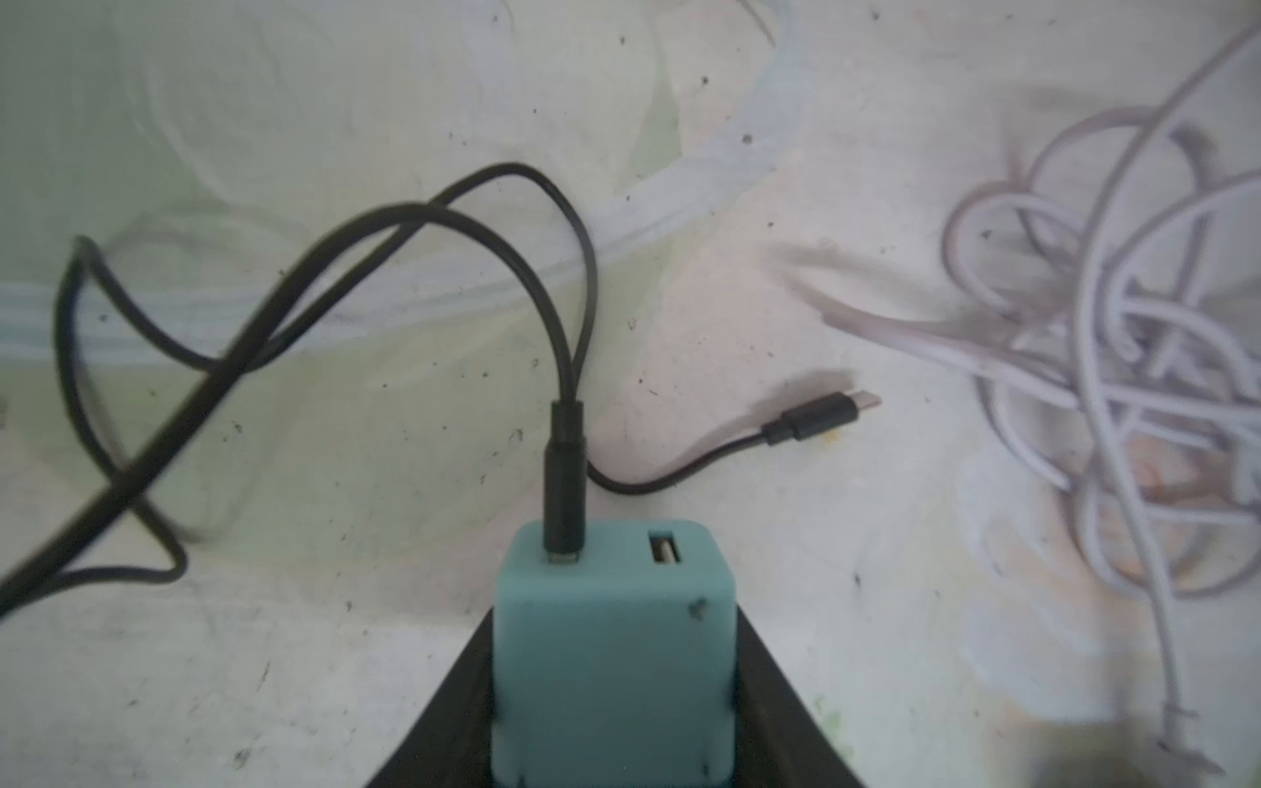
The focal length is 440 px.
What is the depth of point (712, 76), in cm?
12.4
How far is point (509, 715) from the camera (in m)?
0.071
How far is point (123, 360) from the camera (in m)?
0.115
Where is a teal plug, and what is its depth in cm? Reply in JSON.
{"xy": [615, 628], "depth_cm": 6.9}
